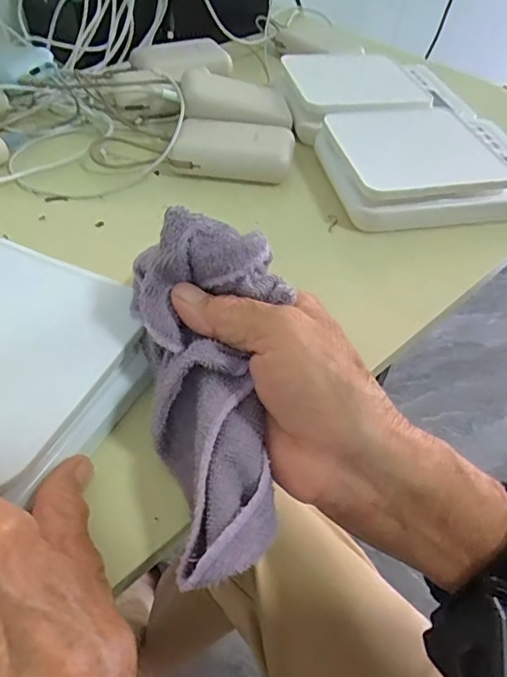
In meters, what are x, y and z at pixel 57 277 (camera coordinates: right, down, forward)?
(-0.114, -0.035, 0.288)

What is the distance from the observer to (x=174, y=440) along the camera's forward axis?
24.5 cm

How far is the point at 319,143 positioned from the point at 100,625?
401mm

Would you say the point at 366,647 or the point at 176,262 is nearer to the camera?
the point at 176,262

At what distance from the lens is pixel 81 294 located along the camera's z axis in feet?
0.919

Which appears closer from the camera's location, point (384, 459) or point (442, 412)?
point (384, 459)

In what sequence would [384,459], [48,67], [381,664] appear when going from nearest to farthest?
[384,459], [381,664], [48,67]

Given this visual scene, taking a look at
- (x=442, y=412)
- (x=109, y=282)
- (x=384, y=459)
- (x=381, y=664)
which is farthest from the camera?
(x=442, y=412)

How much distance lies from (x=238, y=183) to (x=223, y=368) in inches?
9.75

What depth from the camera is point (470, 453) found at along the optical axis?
1.074 m

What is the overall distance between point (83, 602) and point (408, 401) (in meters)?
1.069

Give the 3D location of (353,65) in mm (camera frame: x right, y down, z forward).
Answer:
(108, -296, 539)

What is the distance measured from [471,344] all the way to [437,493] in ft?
3.956

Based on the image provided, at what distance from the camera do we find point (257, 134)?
42.5 centimetres

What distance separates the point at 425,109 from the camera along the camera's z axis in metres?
0.452

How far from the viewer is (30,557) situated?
16.4 cm

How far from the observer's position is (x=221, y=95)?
0.456 meters

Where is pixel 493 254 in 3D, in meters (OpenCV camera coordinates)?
(0.206, -0.072, 0.425)

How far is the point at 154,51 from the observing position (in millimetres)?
557

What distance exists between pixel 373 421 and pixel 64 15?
1.783 feet

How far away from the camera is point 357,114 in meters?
0.446

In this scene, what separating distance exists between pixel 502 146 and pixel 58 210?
38.3 cm

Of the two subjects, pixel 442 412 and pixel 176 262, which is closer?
pixel 176 262
